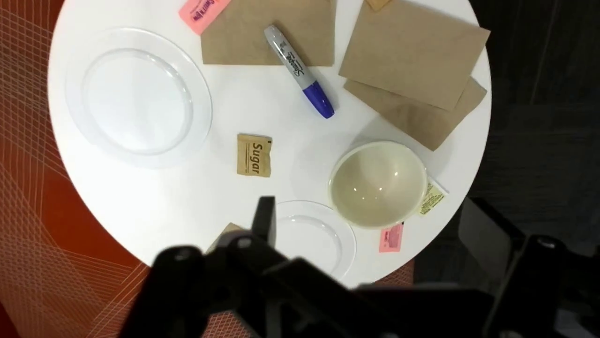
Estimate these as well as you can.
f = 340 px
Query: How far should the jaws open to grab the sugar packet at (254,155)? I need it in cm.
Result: roughly 4.6cm
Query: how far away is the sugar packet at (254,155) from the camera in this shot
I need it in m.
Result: roughly 0.493m
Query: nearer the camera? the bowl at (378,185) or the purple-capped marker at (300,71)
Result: the purple-capped marker
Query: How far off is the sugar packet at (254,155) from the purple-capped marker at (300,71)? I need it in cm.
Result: roughly 13.7cm
